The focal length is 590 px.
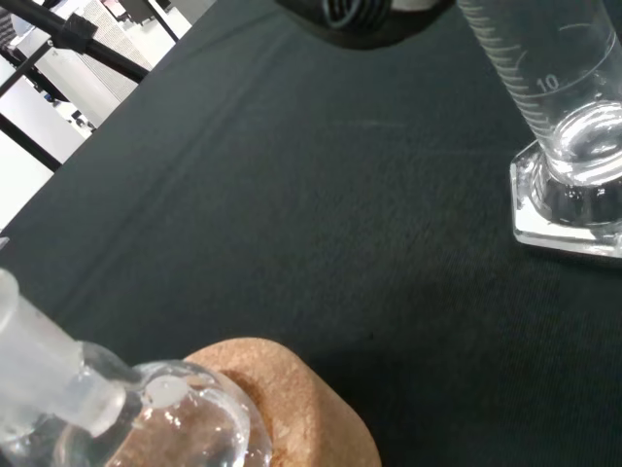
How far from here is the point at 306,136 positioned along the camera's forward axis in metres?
0.31

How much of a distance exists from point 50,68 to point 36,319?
278.0 centimetres

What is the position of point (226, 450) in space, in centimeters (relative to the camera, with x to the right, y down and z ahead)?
(-1.9, 4.7, 12.9)

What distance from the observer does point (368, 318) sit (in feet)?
0.61

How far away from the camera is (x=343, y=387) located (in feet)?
0.56

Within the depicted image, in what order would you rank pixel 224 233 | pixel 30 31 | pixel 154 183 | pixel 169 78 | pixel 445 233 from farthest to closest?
pixel 30 31
pixel 169 78
pixel 154 183
pixel 224 233
pixel 445 233

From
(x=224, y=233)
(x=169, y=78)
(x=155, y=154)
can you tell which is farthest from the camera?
(x=169, y=78)

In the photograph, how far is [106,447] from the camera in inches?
4.81

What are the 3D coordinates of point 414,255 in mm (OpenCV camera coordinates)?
(33, 7, 194)

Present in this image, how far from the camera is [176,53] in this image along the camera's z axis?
0.64 meters

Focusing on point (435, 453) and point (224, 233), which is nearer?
point (435, 453)

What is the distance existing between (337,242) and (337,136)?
0.08m

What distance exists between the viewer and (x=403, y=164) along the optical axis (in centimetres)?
23.4

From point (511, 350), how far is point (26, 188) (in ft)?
7.52

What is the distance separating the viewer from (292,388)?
0.454 ft

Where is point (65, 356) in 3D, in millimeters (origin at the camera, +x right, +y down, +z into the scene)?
(-48, 24, 115)

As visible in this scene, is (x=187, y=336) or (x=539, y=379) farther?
(x=187, y=336)

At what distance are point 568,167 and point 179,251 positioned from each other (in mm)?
195

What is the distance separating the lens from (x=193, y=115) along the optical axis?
0.45m

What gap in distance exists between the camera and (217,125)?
1.307 ft

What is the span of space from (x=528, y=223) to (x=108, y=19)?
9.829 ft

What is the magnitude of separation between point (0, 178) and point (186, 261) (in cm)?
209.3

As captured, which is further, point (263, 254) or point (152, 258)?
point (152, 258)
